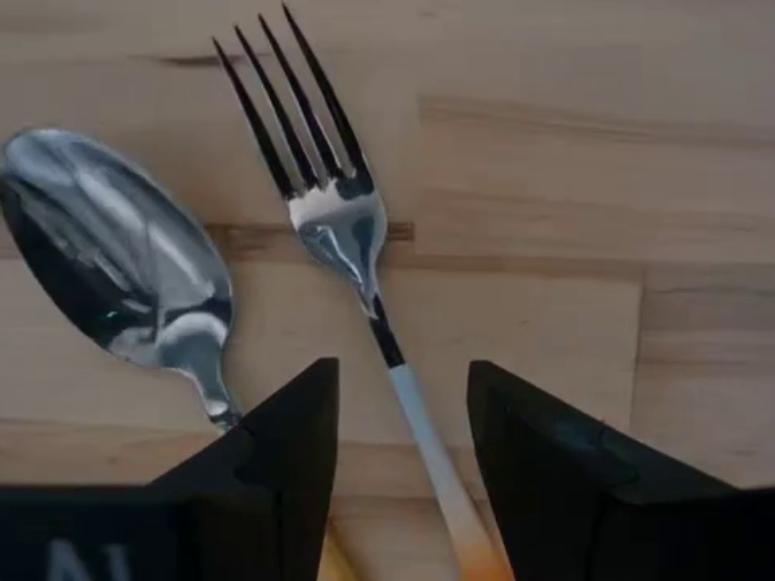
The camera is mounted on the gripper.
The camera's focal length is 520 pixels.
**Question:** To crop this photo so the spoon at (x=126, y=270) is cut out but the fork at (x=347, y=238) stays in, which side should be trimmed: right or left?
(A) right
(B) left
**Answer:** B

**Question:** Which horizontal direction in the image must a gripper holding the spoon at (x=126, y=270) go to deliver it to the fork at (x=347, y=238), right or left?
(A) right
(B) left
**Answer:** A

